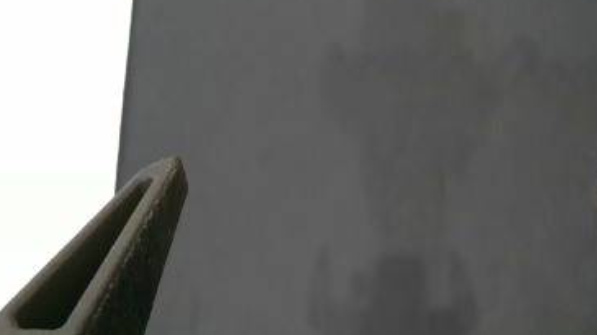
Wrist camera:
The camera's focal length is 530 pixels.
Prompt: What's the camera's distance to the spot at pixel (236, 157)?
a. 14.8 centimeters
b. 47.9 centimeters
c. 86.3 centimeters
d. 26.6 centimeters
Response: b.

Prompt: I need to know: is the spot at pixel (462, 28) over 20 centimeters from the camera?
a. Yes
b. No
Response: a.

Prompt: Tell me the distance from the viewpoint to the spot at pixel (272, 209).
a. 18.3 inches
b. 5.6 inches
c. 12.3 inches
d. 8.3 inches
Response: a.

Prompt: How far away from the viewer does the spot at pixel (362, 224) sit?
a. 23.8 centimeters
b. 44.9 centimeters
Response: b.

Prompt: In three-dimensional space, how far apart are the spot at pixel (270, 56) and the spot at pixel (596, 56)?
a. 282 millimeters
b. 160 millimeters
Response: a.

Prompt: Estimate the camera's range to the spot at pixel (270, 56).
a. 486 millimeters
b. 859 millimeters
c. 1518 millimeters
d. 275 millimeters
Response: a.

